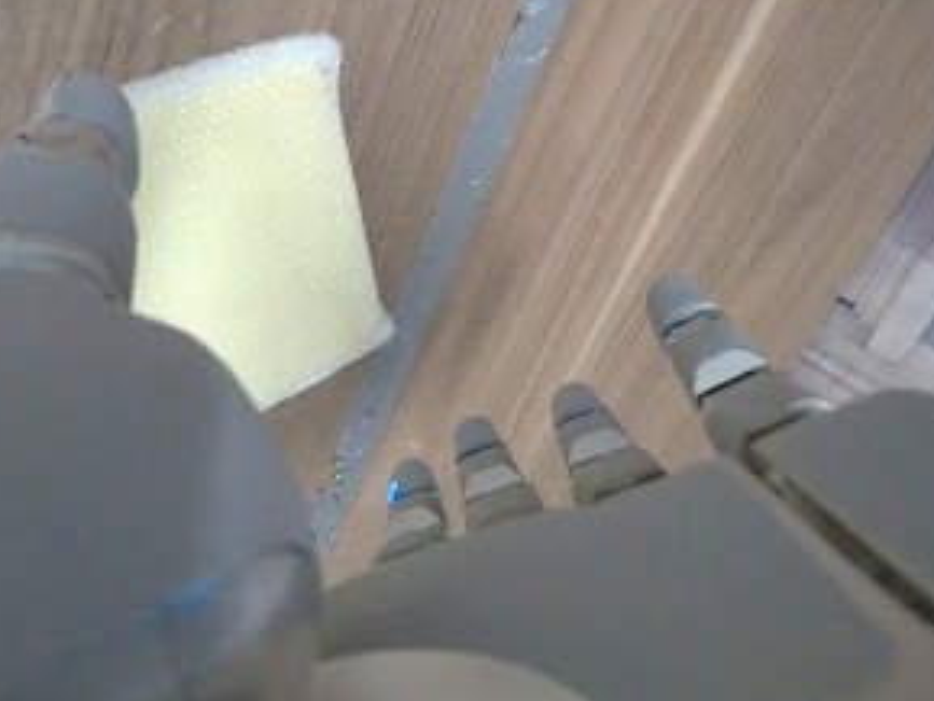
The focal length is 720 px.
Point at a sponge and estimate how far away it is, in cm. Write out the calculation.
Position in the image: (250, 211)
Edges: (215, 56), (277, 403)
Span in the image = sqrt((277 - 215)^2 + (403 - 56)^2) = 352 px
Actual span ≈ 10.0 cm
Distance from the camera = focal length * actual span / span in the image = 720 * 10.0 / 352 = 20.5 cm
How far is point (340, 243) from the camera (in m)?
0.217
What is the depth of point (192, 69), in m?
0.186
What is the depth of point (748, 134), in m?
0.300
